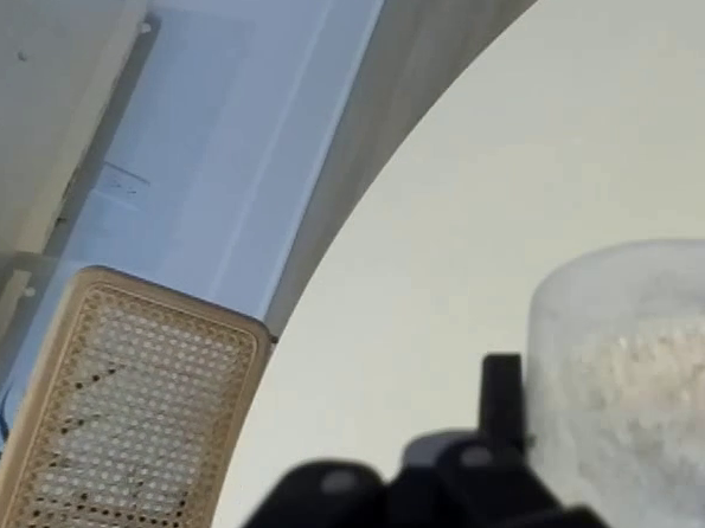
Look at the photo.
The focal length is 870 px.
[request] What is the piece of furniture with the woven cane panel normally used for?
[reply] Sitting on.
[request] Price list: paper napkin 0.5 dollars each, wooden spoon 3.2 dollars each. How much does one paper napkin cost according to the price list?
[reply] One paper napkin costs 0.5 dollars.
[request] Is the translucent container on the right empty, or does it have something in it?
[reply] It has something in it.
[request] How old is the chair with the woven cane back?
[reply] The photo doesn't show how old the chair is, so I can't tell.
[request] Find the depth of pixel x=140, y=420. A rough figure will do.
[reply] 1.1 metres.
